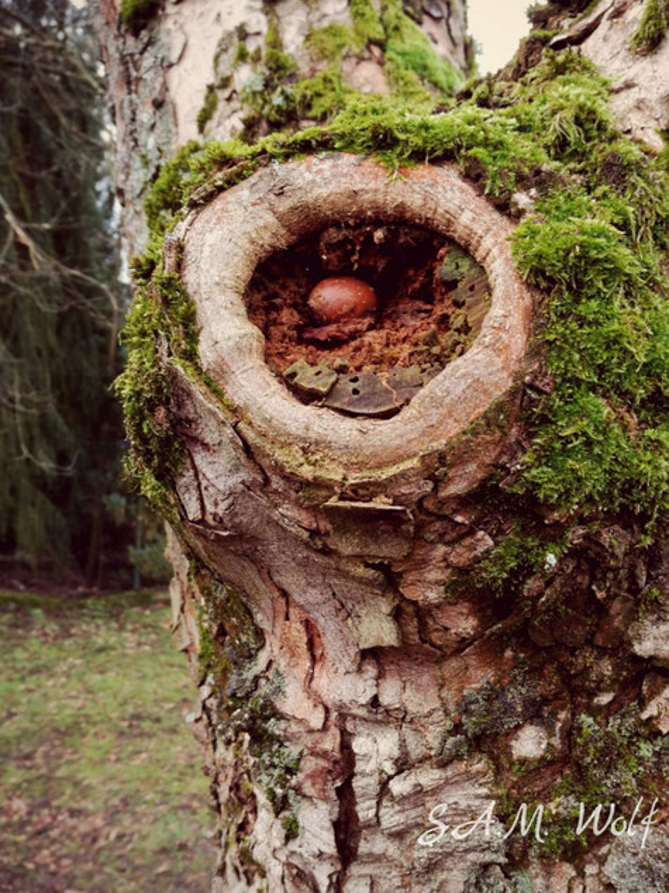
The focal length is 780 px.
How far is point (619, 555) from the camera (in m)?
0.309
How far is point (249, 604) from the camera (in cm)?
35.6
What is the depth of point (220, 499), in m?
0.313
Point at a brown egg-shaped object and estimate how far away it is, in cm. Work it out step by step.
Pixel: (341, 299)
Endpoints: (307, 303), (375, 295)
Apparent size = sqrt((375 - 307)^2 + (303 - 295)^2) = 68 px
Actual size: about 3.0 cm
Depth = focal length * actual size / apparent size = 780 * 3.0 / 68 = 34.4 cm
